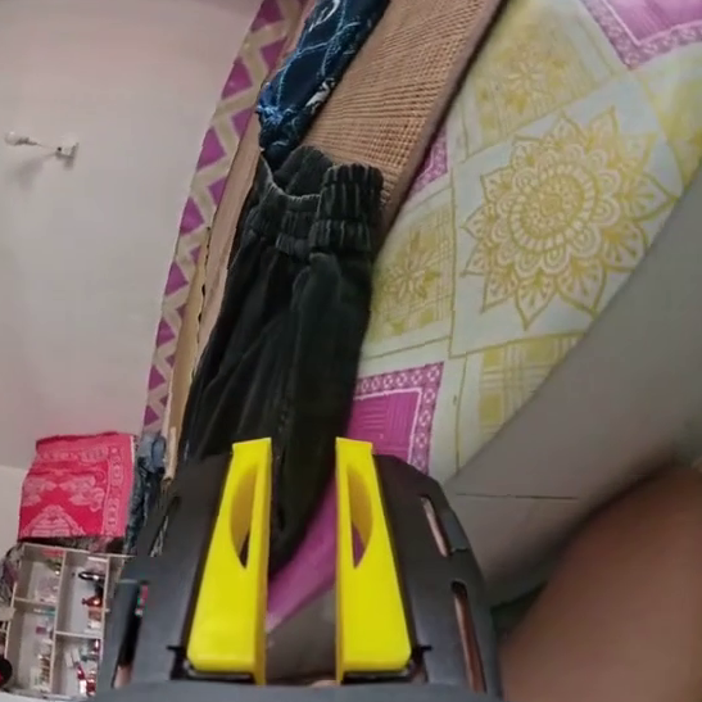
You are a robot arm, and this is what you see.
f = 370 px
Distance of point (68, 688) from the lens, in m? Roughly 1.520 metres from the viewpoint.
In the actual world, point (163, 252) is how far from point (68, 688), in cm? Around 358.1 centimetres.
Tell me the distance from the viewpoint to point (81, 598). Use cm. Maybe 212.0 centimetres.
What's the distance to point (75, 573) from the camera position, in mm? Approximately 2253 millimetres.
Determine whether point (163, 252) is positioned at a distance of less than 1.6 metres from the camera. no
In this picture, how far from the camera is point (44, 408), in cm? Approximately 261.0 centimetres.
